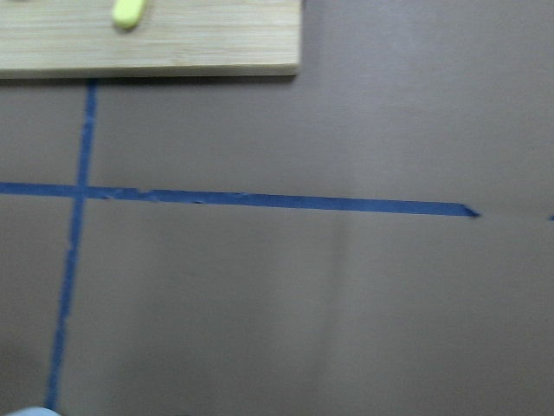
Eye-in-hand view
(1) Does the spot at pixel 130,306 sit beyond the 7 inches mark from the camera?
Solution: yes
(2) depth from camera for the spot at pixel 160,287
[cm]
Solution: Around 31.8 centimetres.
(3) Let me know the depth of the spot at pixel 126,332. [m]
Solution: The camera is 0.315 metres from the spot at pixel 126,332.
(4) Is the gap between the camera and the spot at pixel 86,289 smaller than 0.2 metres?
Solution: no
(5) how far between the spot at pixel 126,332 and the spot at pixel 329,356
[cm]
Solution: My estimate is 15.9 centimetres.
